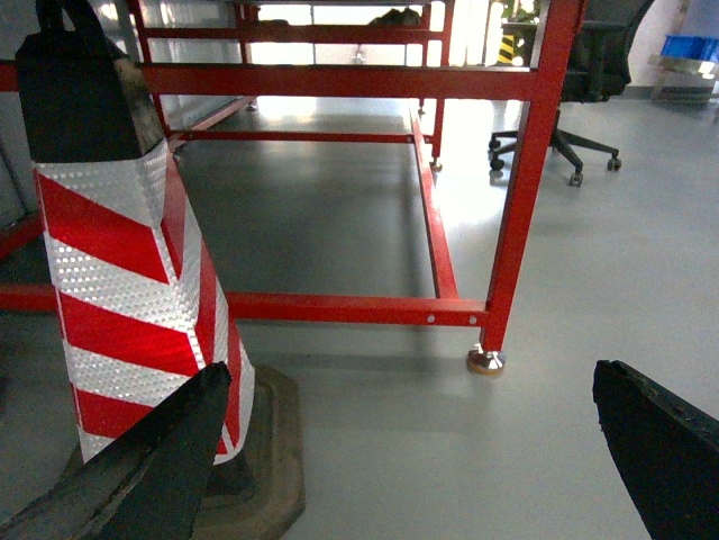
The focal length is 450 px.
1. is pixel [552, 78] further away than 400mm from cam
Yes.
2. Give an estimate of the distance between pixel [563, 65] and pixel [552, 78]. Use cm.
approx 2.0cm
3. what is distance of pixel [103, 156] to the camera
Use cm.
44.8cm, roughly.
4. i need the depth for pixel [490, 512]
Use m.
That's 0.680m.
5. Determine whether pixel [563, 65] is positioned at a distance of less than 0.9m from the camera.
Yes.
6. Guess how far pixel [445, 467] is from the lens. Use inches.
I'd estimate 29.3in.
